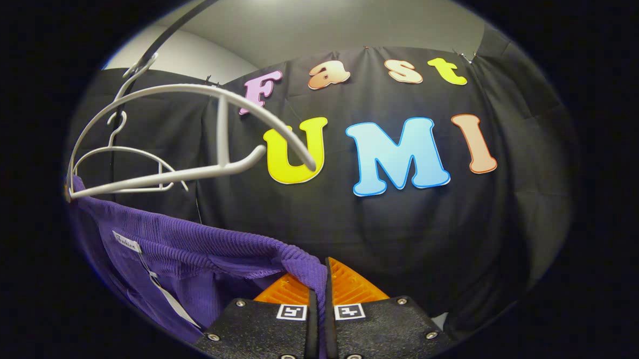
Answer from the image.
Give me the depth of pixel column 232, row 197. (in cm)
Answer:
83.4 cm.
Depth reading at pixel column 404, row 246 (cm)?
Answer:
51.0 cm.
How far off is pixel column 242, row 89 from pixel column 245, row 267 (cm)?
Answer:
121.8 cm.
Let me know how far beyond pixel column 309, row 221 pixel column 258, row 91 sits along the viewing direction. (in cm)
Answer:
23.3 cm.
